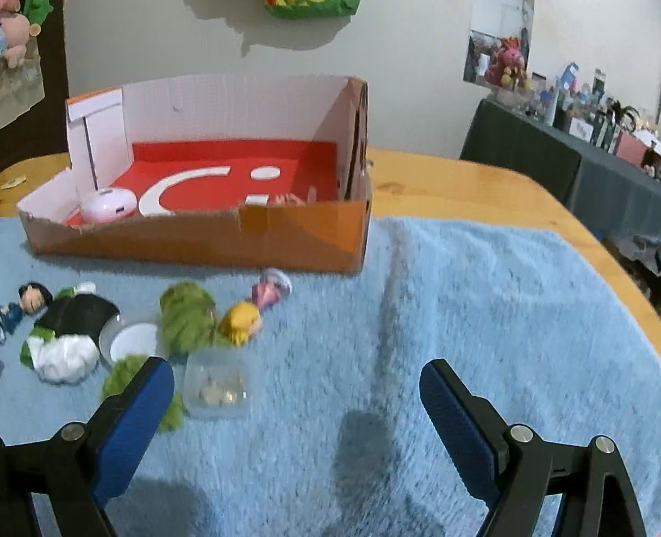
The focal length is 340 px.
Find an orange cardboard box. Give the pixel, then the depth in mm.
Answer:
(211,241), 193 mm

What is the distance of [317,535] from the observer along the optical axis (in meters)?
0.096

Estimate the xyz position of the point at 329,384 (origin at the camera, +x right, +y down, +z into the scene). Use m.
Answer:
(0.000, 0.056, 0.155)

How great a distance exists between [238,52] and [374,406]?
1.332m

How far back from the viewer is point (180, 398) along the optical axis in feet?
0.448

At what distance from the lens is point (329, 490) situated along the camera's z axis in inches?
4.40

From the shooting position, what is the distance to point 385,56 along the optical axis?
1086 millimetres

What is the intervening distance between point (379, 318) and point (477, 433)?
0.404 ft

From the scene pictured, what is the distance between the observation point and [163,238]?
18.8 cm

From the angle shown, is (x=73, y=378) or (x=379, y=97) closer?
(x=73, y=378)

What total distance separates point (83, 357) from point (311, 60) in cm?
128.3

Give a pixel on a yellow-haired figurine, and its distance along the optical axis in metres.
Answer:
(244, 323), 0.162 metres

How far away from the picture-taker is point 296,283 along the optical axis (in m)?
0.212

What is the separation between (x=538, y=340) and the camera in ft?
0.607

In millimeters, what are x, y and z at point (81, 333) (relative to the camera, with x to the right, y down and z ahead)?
(-126, 34, 135)

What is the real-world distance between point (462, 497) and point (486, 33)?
1.479 metres

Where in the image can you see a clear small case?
(218, 389)

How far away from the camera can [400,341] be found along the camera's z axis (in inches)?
6.49

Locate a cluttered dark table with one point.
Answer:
[624, 179]

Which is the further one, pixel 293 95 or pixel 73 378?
pixel 293 95
